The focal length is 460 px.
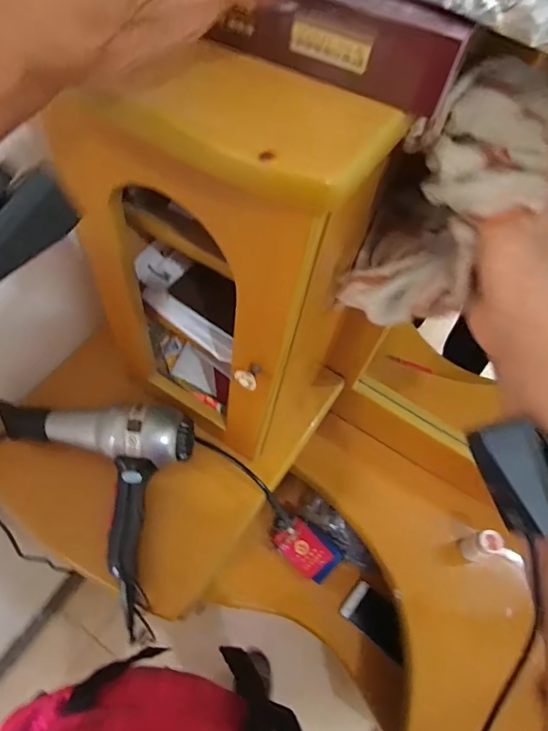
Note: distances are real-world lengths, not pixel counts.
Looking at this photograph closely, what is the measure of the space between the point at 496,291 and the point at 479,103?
106 mm

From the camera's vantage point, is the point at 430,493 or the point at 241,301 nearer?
the point at 241,301

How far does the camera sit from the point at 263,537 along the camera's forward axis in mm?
856

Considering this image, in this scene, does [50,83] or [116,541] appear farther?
[116,541]

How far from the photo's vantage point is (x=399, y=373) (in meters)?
0.952

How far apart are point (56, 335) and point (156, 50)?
0.541 m

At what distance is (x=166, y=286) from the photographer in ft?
1.736

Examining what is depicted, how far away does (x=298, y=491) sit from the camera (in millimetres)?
853

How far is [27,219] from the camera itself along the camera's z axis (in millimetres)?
202

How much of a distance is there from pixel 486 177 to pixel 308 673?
1495mm

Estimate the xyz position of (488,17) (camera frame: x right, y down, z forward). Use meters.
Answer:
(0.102, -0.166, 0.241)

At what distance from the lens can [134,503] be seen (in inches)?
21.63

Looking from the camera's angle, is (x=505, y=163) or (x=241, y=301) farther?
(x=241, y=301)

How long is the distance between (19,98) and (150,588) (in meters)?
0.509

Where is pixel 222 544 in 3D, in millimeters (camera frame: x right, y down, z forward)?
(-67, 234, 579)

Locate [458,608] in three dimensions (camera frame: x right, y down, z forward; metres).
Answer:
(0.269, 0.356, 0.669)

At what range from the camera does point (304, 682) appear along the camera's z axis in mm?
1340

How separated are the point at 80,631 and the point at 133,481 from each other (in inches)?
34.94

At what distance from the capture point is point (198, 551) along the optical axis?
56.5 centimetres

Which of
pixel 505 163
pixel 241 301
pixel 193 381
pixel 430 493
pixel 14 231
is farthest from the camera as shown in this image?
pixel 430 493

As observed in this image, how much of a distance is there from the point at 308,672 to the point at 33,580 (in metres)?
0.880

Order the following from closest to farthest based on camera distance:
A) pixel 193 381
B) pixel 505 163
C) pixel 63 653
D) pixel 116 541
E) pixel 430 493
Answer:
pixel 505 163, pixel 116 541, pixel 193 381, pixel 430 493, pixel 63 653

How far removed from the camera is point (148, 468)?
21.98 inches
